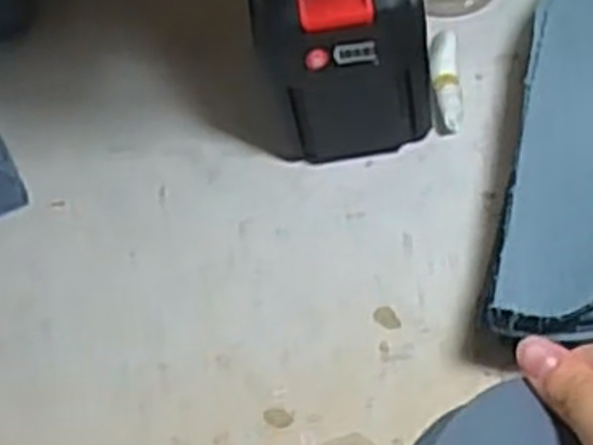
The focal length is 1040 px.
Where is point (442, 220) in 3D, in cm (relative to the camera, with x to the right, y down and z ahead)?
(6.8, -0.1, 47.8)

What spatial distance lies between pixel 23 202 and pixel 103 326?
90 mm

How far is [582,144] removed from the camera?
428 millimetres

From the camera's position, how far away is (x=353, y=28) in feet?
1.47

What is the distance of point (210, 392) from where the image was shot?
0.44m

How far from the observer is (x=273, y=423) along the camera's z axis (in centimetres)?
42.5

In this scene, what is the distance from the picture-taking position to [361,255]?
47.3 cm

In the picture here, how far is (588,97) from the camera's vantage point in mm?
446

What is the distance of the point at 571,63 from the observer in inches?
18.30

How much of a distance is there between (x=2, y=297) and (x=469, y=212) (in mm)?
219

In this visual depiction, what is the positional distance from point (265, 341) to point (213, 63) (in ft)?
0.62

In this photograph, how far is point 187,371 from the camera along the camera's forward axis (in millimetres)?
451

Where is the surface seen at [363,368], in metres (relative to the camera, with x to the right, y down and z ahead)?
(0.028, 0.062, 0.434)

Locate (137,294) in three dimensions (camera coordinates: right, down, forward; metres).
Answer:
(-0.072, 0.033, 0.482)

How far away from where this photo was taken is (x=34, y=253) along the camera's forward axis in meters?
0.51
